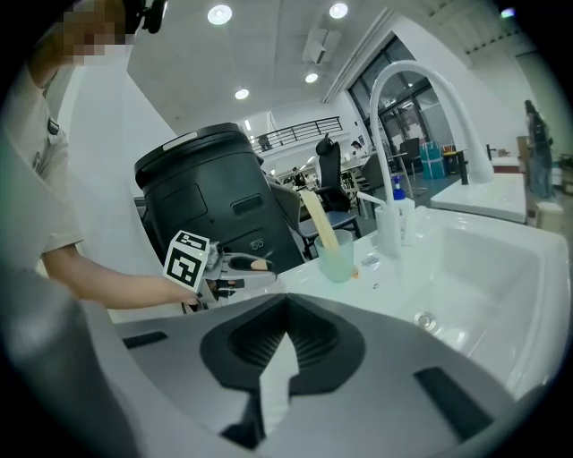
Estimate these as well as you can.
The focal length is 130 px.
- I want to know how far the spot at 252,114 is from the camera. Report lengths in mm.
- 4178 mm.
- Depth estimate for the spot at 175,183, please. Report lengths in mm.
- 390 mm.
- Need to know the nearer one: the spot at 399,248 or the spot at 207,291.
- The spot at 207,291.
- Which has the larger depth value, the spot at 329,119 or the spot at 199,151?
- The spot at 329,119.
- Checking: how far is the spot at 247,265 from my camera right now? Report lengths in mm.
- 268 mm.
